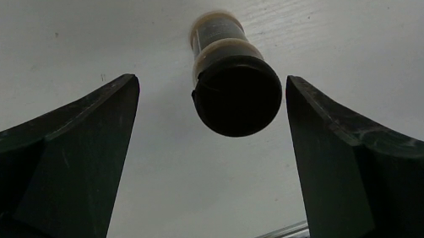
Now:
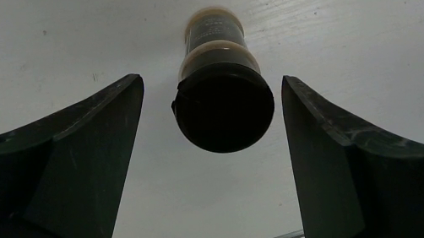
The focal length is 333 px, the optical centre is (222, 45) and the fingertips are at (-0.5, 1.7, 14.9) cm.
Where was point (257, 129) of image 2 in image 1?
[266, 116]
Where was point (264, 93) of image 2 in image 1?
[275, 82]
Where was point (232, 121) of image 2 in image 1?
[246, 107]
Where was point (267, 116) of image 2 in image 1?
[276, 104]
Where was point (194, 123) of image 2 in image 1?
[214, 110]
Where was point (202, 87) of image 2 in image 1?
[220, 77]
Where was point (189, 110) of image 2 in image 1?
[209, 97]
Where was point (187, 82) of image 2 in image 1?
[206, 73]
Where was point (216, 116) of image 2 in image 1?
[232, 103]
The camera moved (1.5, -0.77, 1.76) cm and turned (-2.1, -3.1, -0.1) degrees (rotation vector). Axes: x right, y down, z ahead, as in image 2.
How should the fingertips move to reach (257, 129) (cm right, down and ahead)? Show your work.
Match in image 1: (266, 116)
Lens distortion: small
Without the rotation = (266, 116) rotated by (2.1, 3.1, 0.1) degrees = (284, 104)
Shift in x = 284 - 257 = 27 px
Pixels from centre = 284 - 222 = 62 px
Depth = (focal length × move right - pixels from centre × move ahead) / shift = (333 × 1.5 - 62 × 1.76) / 27 = (499.5 - 109.12) / 27 = 390.38 / 27 = 14.5 cm
Right of the camera = (x - centre x) × depth / focal length = (257 - 222) × 14.5 / 333 = 1.5 cm
Down from the camera = (y - centre y) × depth / focal length = (129 - 45) × 14.5 / 333 = 3.7 cm
Offset = (right, down, depth) - fingertips = (1.5, 3.7, 14.5) - (-0.5, 1.7, 14.9) = (2.0, 2.0, -0.4) cm
Between the fingers? maybe
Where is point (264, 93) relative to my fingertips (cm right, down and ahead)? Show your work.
Match in image 1: (275, 82)
Lens distortion: small
Without the rotation = (275, 82) rotated by (2.1, 3.1, 0.1) degrees = (293, 70)
Shift in x = 293 - 264 = 29 px
Pixels from centre = 293 - 222 = 71 px
Depth = (focal length × move right - pixels from centre × move ahead) / shift = (333 × 1.5 - 71 × 1.76) / 29 = (499.5 - 124.96) / 29 = 374.54 / 29 = 12.9 cm
Right of the camera = (x - centre x) × depth / focal length = (264 - 222) × 12.9 / 333 = 1.6 cm
Down from the camera = (y - centre y) × depth / focal length = (93 - 45) × 12.9 / 333 = 1.9 cm
Offset = (right, down, depth) - fingertips = (1.6, 1.9, 12.9) - (-0.5, 1.7, 14.9) = (2.1, 0.2, -2.0) cm
Between the fingers? maybe
